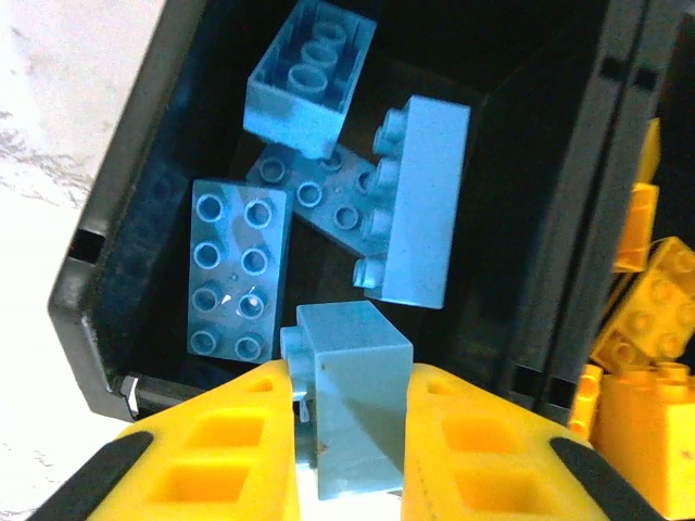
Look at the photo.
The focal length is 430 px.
Question: What's the depth of the blue lego @ (353,396) in this frame?
1: 8 cm
2: 39 cm
3: 18 cm
Answer: 1

Question: What's the depth of the spot at pixel (42,352) in this frame?
1: 24 cm
2: 17 cm
3: 12 cm
4: 34 cm
Answer: 2

Question: What's the depth of the spot at pixel (21,457) in this frame?
1: 34 cm
2: 17 cm
Answer: 2

Question: What's the depth of the spot at pixel (672,211) in this frame?
1: 9 cm
2: 42 cm
3: 20 cm
Answer: 3

Question: What's the depth of the spot at pixel (366,304) in this frame?
1: 16 cm
2: 7 cm
3: 5 cm
4: 11 cm
Answer: 4

Question: What's the depth of the spot at pixel (475,29) in this frame?
1: 31 cm
2: 15 cm
3: 123 cm
4: 61 cm
Answer: 2

